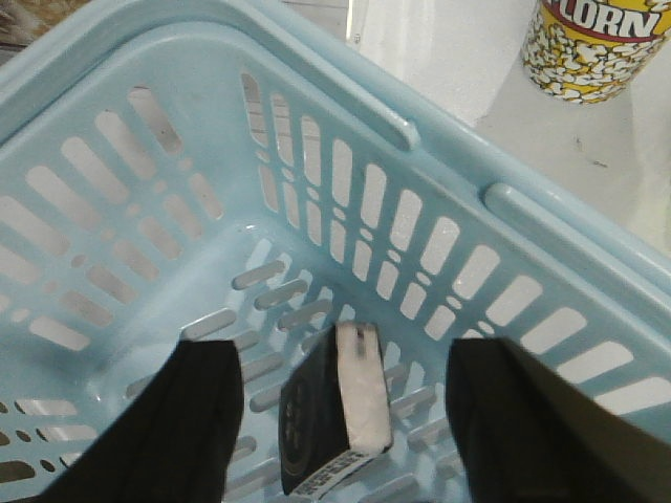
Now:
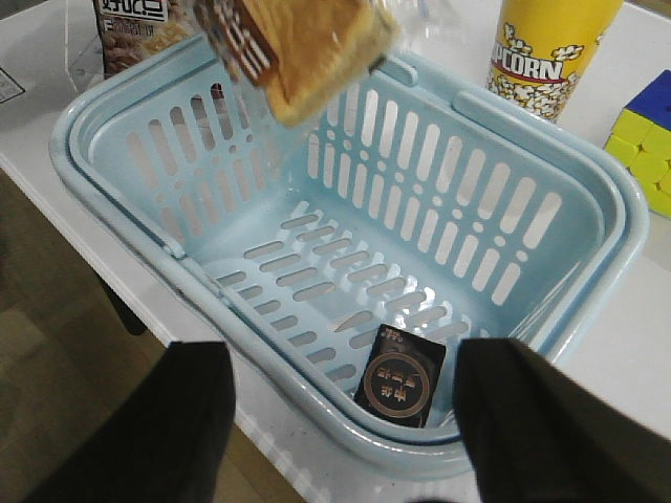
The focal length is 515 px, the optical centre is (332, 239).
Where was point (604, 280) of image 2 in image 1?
out of view
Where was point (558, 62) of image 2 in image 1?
[653, 13]
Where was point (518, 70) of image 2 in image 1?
[585, 22]
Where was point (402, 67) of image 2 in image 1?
[390, 123]
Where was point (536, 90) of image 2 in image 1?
[610, 52]
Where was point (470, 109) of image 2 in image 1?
[520, 219]
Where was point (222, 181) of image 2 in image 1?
[128, 253]
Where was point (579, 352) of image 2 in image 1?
hidden
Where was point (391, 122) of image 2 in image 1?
[377, 190]
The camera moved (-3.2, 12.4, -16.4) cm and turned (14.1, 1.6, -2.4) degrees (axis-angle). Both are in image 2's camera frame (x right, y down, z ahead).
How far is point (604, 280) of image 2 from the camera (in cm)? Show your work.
In image 1: out of view, so can't triangulate
Estimated depth ≈ 25.4 cm
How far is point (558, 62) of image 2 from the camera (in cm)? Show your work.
In image 1: (653, 13)
Lens distortion: small
With the camera's turn undone = (653, 13) rotated by (-14.1, -1.6, 2.4) degrees = (618, 166)
Shift in y = 166 - 62 = 104 px
Pixels from centre = 166 - 239 = -73 px
Depth = (focal length · move down - pixels from centre · move ahead) / shift = (515 · 12.4 - (-73) · (-16.4)) / 104 = (6386 - 1197.2) / 104 = 5188.8 / 104 = 49.9 cm
